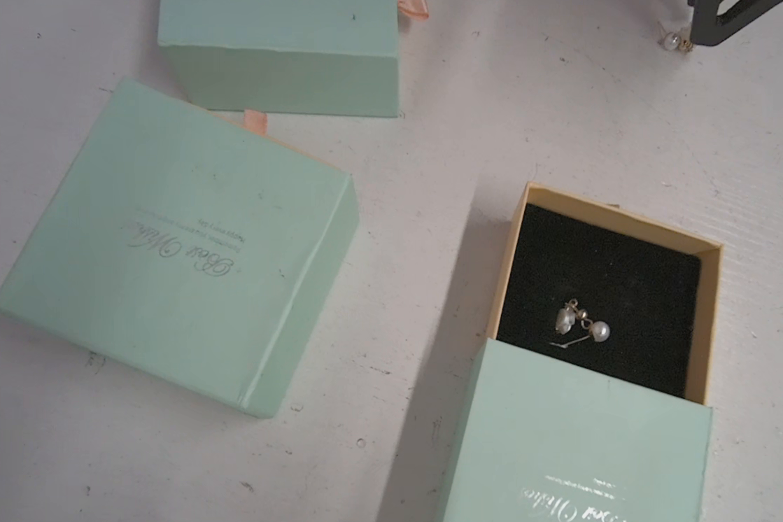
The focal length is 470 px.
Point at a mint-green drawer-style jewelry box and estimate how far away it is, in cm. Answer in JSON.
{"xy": [182, 258], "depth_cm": 15.8}
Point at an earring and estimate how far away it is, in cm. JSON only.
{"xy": [569, 314], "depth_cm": 20.5}
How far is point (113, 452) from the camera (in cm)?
18.4
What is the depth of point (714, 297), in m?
0.204
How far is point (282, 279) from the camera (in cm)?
16.1
